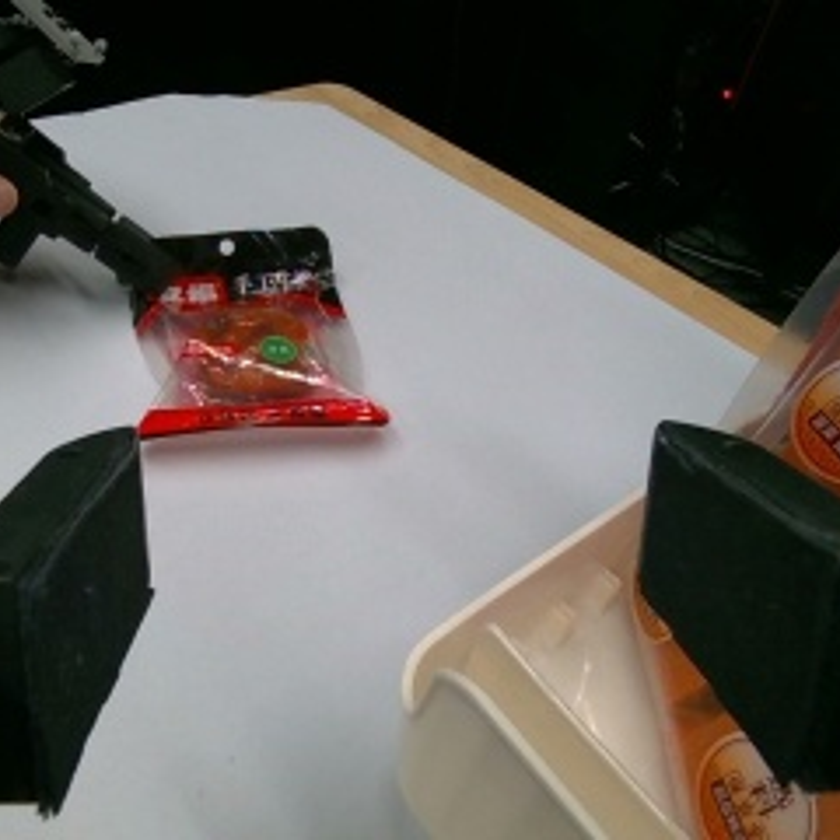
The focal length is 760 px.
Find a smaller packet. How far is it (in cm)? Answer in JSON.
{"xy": [246, 341], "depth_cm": 36.0}
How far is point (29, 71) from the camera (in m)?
0.345
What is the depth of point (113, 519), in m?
0.084
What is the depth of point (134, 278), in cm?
38.7
